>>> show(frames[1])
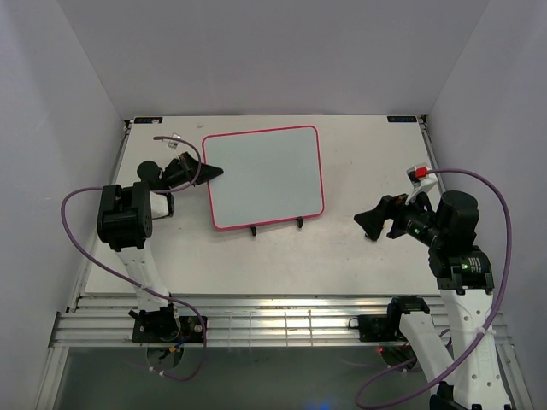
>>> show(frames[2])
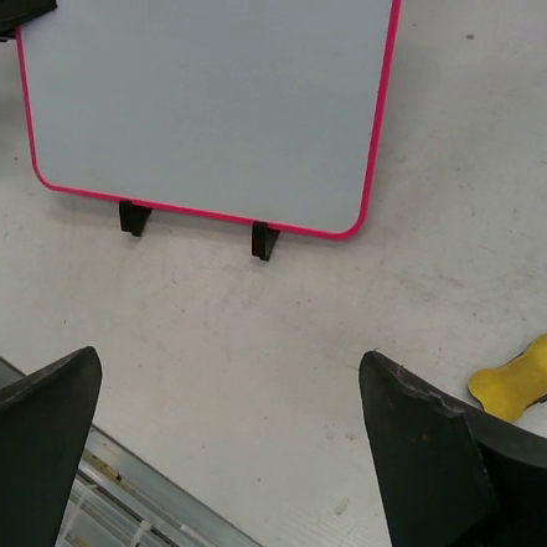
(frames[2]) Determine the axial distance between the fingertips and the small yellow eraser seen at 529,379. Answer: 9.0 centimeters.
